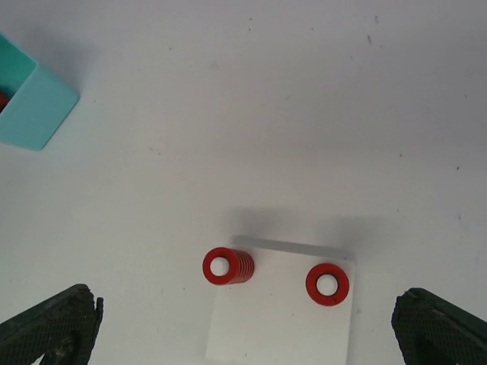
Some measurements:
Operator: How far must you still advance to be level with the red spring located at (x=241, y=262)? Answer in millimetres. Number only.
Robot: 133
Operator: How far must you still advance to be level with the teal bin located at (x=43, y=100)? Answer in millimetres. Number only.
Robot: 316
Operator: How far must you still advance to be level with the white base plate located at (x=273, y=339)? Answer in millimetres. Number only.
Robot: 118
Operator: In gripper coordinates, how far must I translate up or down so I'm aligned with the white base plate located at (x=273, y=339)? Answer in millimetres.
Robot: down by 161
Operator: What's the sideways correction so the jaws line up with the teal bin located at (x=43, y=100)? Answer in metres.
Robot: left by 0.239
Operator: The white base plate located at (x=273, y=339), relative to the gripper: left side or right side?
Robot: right
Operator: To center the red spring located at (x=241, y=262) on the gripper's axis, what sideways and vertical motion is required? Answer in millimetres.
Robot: left by 1 and down by 89
